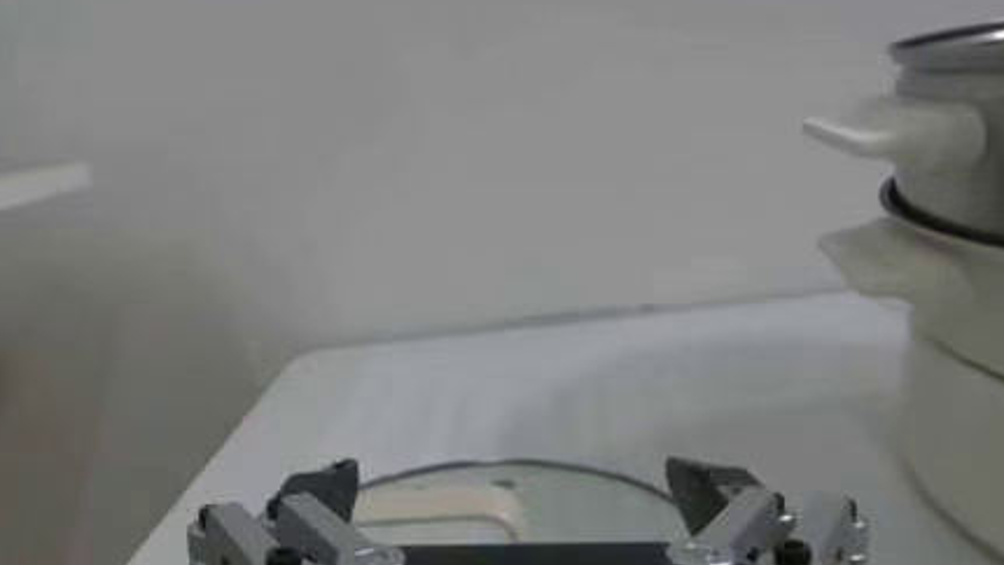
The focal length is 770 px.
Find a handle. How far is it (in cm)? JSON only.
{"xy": [921, 134], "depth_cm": 29.0}
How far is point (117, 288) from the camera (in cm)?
73.8
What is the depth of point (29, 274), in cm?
74.2
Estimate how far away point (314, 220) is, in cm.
70.3
